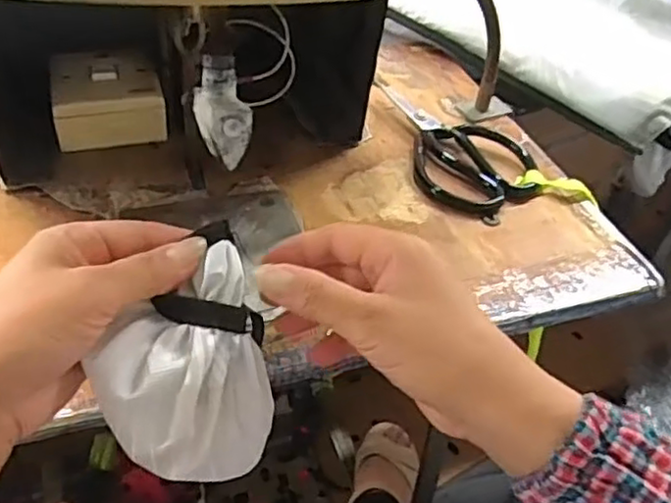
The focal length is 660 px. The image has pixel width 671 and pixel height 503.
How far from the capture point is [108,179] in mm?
520

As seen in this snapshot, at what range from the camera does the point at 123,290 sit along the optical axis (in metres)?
0.287

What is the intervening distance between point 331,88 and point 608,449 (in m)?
0.446

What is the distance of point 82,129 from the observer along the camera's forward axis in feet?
1.729

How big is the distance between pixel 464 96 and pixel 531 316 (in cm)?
28.7

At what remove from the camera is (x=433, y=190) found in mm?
557

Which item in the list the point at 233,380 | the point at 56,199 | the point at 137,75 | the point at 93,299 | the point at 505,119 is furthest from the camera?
the point at 505,119

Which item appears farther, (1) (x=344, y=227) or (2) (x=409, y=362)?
(1) (x=344, y=227)

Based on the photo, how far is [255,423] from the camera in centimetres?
33.2

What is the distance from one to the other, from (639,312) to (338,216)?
3.964ft

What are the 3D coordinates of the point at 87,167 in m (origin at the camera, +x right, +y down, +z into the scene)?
(-0.199, -0.068, 0.529)

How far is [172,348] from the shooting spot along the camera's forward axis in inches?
11.78

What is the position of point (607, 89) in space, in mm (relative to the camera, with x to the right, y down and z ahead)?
(278, -166, 685)

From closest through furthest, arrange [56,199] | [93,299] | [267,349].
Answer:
[93,299] < [267,349] < [56,199]

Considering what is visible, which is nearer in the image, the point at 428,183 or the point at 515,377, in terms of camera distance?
the point at 515,377

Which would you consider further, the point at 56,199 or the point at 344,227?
the point at 56,199

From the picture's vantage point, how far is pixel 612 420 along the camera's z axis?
0.276m

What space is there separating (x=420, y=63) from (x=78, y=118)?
36.8cm

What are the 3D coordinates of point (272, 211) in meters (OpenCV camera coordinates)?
(-0.049, -0.031, 0.511)

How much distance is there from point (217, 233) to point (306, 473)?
0.944 m

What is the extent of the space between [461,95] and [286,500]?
76.9 centimetres

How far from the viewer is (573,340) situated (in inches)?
58.16

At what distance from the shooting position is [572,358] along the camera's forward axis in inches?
57.89
